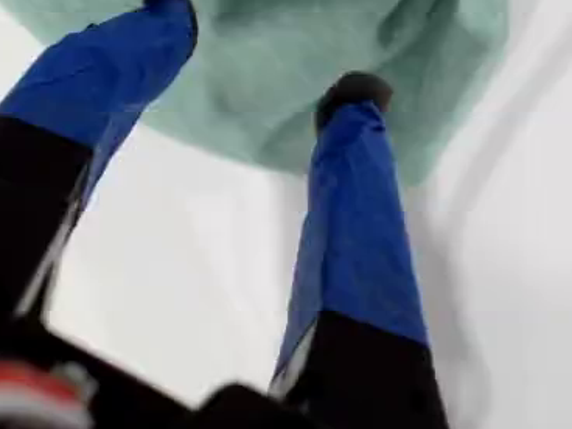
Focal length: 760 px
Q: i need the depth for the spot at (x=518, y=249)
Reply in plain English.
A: The spot at (x=518, y=249) sits 292 mm from the camera.
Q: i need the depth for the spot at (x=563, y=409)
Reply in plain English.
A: The spot at (x=563, y=409) sits 310 mm from the camera.
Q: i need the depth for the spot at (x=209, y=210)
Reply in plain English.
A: The spot at (x=209, y=210) sits 334 mm from the camera.
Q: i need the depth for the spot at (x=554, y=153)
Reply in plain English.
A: The spot at (x=554, y=153) sits 273 mm from the camera.
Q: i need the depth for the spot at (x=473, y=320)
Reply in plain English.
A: The spot at (x=473, y=320) sits 310 mm from the camera.
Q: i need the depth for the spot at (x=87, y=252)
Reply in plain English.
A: The spot at (x=87, y=252) sits 362 mm from the camera.
